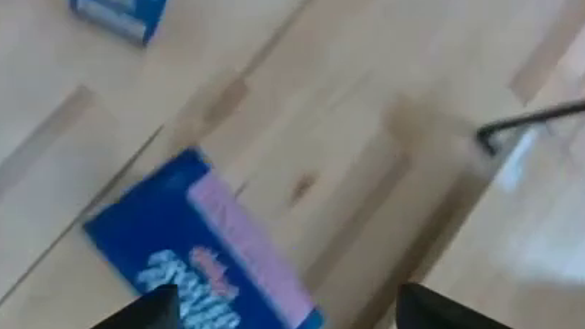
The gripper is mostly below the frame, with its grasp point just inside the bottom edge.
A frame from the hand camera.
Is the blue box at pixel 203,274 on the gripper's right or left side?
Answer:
My answer: left.
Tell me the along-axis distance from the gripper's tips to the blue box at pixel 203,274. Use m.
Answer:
The blue box at pixel 203,274: 0.027 m.
